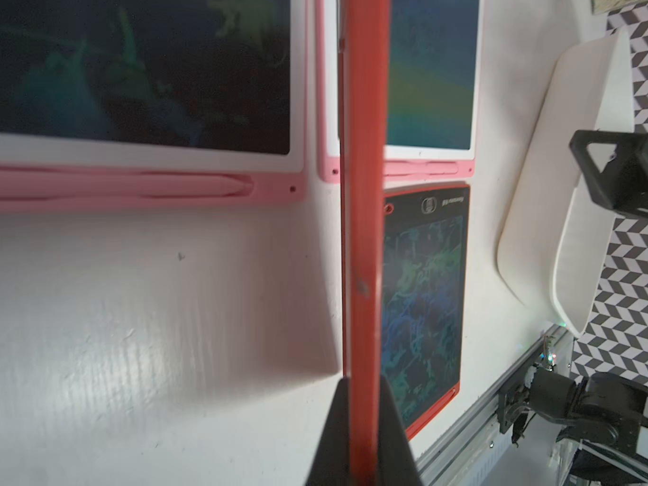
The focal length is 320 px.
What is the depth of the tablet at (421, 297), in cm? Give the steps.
Actual span: about 22.2 cm
Edge pixels: (415, 434), (427, 186)
Span in the image = sqrt((427 - 415)^2 + (434 - 186)^2) = 248 px
Depth = focal length * actual span / span in the image = 320 * 22.2 / 248 = 28.6 cm
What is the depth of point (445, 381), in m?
0.34
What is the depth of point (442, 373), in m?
0.34
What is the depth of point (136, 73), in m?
0.13
